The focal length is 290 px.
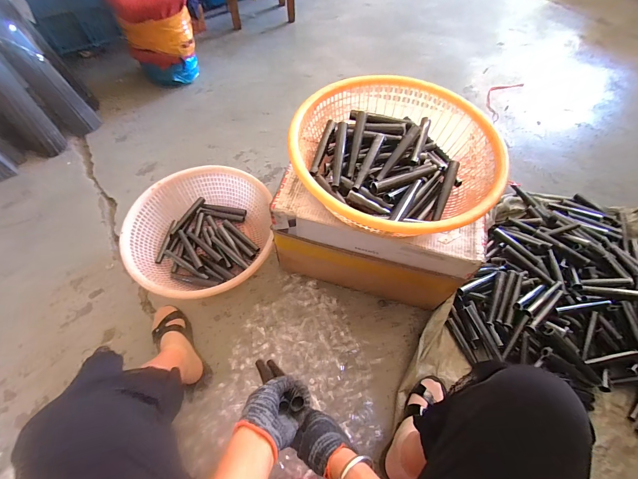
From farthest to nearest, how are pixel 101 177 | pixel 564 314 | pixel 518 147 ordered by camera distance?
pixel 518 147
pixel 101 177
pixel 564 314

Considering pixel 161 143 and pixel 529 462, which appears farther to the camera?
pixel 161 143

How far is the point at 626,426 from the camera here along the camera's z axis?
0.688m

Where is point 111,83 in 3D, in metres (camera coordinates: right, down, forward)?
(-0.882, -0.665, 1.251)

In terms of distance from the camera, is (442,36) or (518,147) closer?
(518,147)

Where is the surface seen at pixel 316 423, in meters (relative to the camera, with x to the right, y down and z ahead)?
(-0.004, 0.280, 0.448)

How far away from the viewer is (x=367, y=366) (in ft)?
2.400

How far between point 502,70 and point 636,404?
1287 mm

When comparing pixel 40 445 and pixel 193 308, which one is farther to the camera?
pixel 193 308

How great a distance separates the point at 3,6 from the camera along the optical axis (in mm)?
878

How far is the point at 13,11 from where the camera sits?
34.90 inches

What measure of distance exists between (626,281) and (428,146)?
669 millimetres

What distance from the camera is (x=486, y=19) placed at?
164.3 centimetres

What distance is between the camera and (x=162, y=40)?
1.042 m

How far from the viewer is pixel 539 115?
1.205m

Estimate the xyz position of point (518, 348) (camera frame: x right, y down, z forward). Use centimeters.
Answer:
(49.9, 27.4, 73.6)

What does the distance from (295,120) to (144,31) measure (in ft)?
2.790

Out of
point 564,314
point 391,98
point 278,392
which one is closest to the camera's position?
point 278,392

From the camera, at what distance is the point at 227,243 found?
0.879 meters

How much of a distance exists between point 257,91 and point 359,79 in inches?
30.41

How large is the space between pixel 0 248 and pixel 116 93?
2.421ft

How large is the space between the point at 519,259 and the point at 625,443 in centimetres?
46.1

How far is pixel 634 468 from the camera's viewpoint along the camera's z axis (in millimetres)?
663
